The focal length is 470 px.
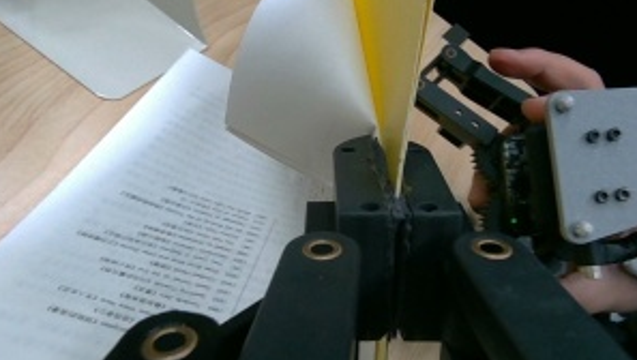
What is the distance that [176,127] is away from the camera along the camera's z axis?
10.38 inches

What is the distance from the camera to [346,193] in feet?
0.305

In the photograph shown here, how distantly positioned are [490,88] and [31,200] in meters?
0.217

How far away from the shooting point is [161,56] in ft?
0.950

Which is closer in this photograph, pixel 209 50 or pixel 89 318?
pixel 89 318

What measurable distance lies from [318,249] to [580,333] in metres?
0.040

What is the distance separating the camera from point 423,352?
0.244m

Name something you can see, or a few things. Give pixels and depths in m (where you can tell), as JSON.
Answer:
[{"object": "white leaf", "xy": [305, 82]}, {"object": "printed page", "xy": [127, 243], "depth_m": 0.215}]

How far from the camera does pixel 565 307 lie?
6.0 cm

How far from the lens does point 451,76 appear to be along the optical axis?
0.780ft

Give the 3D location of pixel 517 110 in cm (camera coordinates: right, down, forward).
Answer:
(9.6, -3.3, 21.9)

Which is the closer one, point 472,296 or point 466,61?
point 472,296

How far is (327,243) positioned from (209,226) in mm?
168

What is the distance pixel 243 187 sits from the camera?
25.8 centimetres

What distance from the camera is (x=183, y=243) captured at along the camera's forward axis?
226 millimetres

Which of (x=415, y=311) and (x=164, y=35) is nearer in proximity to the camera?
(x=415, y=311)

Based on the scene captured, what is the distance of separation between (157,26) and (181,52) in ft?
0.078

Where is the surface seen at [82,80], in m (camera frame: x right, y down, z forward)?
(-0.126, -0.053, 0.257)
